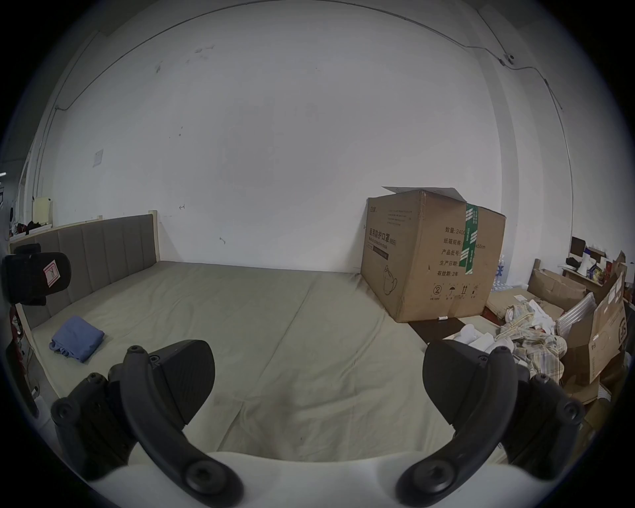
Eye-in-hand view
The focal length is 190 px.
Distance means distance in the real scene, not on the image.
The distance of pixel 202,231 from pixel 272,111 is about ninety-two centimetres.
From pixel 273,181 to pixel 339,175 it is forty-one centimetres.
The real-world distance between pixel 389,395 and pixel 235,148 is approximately one hundred forty centimetres.
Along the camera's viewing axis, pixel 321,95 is ninety-five centimetres out.
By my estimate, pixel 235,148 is one hundred one centimetres from the camera.
